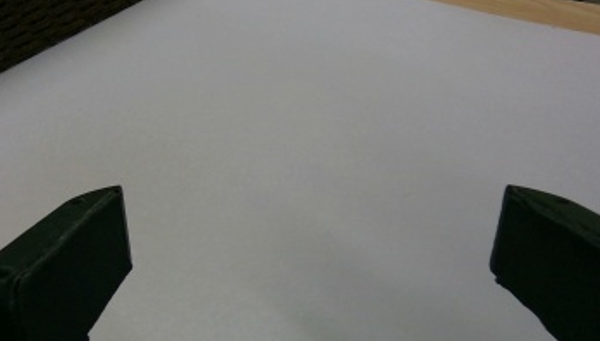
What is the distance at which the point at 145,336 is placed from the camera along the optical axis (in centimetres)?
17.6

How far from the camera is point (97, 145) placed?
10.70 inches

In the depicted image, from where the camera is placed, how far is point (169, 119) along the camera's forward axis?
0.932 ft

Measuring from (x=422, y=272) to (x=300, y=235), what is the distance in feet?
0.214

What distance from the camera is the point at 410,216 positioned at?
21.2 centimetres

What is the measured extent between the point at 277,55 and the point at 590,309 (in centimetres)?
29.7

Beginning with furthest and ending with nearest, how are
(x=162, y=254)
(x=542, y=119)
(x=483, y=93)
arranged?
(x=483, y=93)
(x=542, y=119)
(x=162, y=254)

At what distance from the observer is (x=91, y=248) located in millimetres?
73

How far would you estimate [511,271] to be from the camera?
89 mm

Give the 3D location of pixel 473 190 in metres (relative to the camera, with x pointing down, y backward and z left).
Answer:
(0.011, -0.220, -0.098)

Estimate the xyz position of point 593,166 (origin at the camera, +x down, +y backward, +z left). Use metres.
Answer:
(-0.002, -0.225, -0.168)

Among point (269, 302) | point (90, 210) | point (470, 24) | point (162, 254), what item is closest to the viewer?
point (90, 210)

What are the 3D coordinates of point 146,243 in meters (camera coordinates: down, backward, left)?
(0.043, -0.211, 0.089)

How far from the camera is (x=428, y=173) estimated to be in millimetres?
230

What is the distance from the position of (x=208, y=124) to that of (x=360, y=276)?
0.157 meters

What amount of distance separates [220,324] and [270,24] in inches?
11.41

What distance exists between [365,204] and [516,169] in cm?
9.2

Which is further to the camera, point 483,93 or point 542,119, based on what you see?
point 483,93

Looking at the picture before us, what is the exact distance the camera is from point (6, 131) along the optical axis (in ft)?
0.954

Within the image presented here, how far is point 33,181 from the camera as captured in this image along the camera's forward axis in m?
0.252

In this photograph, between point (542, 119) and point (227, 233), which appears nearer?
point (227, 233)

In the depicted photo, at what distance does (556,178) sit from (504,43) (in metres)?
0.141

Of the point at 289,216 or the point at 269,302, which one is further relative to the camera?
the point at 289,216
